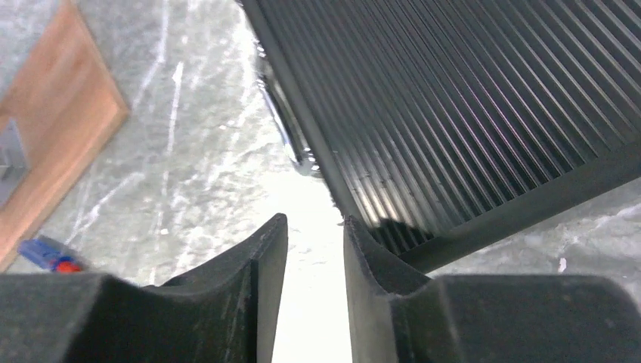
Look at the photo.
Between the surface at (627,259) and the surface at (134,102), what's the distance? Use a full sentence.

Taking depth into account, the surface at (627,259) and the surface at (134,102) are 44.7 centimeters apart.

How much distance separates the camera from the surface at (134,102)? Use a full sentence.

The z-distance from the camera to the surface at (134,102) is 37.0 centimeters.

How much farther into the scene does the surface at (71,70) lie than the surface at (439,29)? Use a full sentence.

The difference in camera distance, the surface at (71,70) minus the surface at (439,29), is 24.5 centimeters.

So how far away from us is the surface at (516,342) in this picture? Use a full sentence.

From where the picture was taken, the surface at (516,342) is about 2.9 centimeters away.

How far off is the surface at (619,110) from whoever took this picture? Use a full sentence.

The surface at (619,110) lies at roughly 13.3 centimeters from the camera.

What's nearer the camera in this picture, the surface at (225,128) or the surface at (627,259)? Use a full sentence.

Comparing how far the surface at (225,128) and the surface at (627,259) are from the camera, the nearer is the surface at (627,259).

